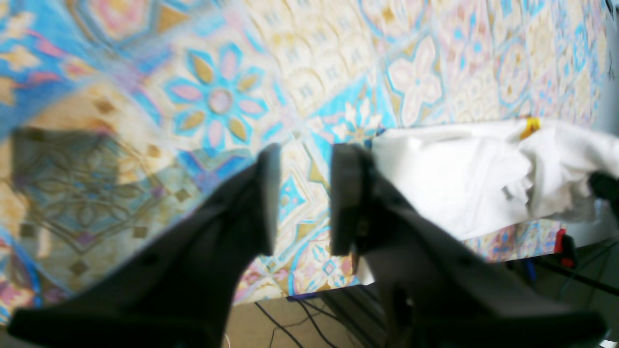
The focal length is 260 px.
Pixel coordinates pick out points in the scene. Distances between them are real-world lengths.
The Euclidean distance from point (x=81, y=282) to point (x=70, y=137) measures 8.7 centimetres.
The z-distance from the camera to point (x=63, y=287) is 15.1 centimetres.
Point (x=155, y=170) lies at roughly 16.2 centimetres from the camera.
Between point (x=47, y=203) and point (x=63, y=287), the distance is 5.2 centimetres.
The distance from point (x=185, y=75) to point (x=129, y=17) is 3.8 centimetres.
